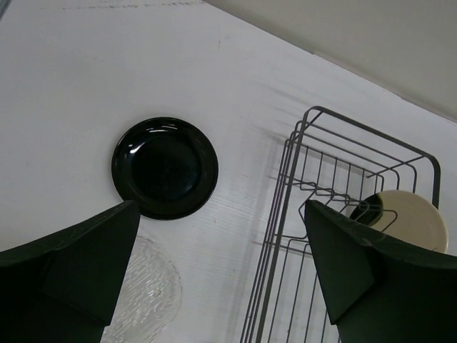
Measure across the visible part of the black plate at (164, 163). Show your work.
Real span ≈ 14.9 cm
Edge pixels: (124, 134), (206, 201)
Span in the image = √((206 - 124)² + (201 - 134)²) = 106 px
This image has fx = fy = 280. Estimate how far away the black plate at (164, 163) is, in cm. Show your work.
Distance = focal length × real span / span in the image = 280 × 14.9 / 106 = 39.4 cm
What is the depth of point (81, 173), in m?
0.379
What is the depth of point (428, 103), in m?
0.607
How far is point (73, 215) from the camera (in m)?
0.368
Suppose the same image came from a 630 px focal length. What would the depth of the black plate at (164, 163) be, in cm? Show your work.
Distance = focal length × real span / span in the image = 630 × 14.9 / 106 = 88.6 cm
